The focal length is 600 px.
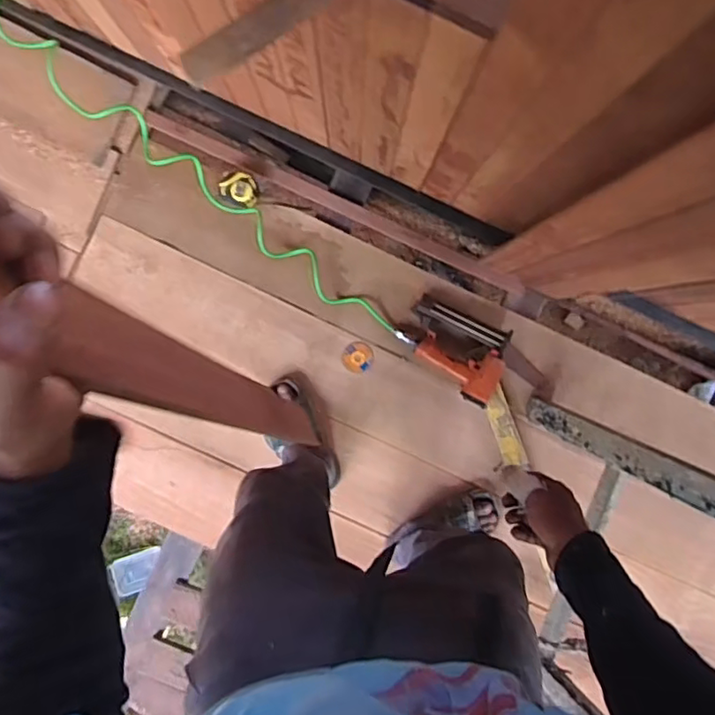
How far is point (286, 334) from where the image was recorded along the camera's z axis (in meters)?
1.333

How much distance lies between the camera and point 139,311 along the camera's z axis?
1335 millimetres

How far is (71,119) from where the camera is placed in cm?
126.8

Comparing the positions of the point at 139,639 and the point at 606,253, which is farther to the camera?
the point at 139,639

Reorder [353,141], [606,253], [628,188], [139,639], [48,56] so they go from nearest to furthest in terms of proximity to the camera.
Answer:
1. [628,188]
2. [606,253]
3. [353,141]
4. [48,56]
5. [139,639]

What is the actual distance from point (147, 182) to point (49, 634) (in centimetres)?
114.8

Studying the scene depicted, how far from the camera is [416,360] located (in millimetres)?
1334

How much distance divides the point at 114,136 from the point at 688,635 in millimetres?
1720

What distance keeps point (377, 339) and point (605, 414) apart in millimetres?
540

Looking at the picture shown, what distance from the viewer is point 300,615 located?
2.169 feet

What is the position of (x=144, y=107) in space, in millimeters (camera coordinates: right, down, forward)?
(-462, -542, 1308)

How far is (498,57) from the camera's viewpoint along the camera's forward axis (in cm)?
61.2

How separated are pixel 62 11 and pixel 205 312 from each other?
61.8 cm

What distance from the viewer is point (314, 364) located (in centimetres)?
134.7

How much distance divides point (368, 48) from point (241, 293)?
0.686 m

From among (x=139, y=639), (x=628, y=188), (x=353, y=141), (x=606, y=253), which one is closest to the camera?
(x=628, y=188)

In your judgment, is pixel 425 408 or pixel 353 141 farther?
pixel 425 408

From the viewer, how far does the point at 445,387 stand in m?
1.337

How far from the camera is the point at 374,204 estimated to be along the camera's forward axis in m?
1.381

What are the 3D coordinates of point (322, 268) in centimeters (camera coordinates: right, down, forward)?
(-7.9, -20.1, 136.7)

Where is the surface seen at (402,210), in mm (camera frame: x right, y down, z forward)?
(103, -340, 1395)

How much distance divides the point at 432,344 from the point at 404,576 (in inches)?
24.77

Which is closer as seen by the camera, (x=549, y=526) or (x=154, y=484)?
(x=549, y=526)
